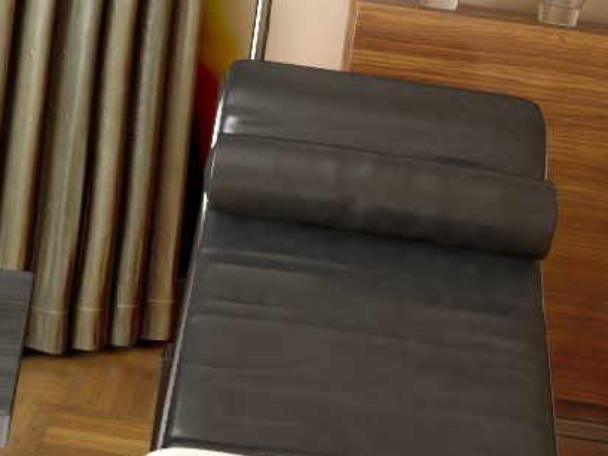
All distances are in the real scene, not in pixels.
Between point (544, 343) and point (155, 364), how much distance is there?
1.21 metres

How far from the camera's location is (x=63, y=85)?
9.38 feet

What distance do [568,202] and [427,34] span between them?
1.57ft

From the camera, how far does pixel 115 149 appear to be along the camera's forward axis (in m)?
2.94

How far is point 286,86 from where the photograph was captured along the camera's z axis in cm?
229

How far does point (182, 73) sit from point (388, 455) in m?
1.36

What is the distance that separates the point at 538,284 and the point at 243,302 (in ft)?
1.62

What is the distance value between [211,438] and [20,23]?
124 centimetres

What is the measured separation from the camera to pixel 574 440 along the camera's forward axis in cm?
303

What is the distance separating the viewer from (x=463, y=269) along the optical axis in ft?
7.19

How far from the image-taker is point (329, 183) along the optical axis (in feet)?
6.93

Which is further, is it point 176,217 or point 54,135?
point 176,217

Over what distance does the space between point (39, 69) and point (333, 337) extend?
107cm

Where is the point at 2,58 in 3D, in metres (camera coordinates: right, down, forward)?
(-0.64, -0.36, 2.74)

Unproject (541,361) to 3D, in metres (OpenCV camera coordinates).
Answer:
(0.36, 0.20, 2.08)

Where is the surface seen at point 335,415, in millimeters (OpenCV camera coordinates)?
(44, 267, 1957)

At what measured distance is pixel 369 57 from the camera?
2826 mm

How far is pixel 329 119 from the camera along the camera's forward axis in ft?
7.42

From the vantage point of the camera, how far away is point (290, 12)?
3239 mm
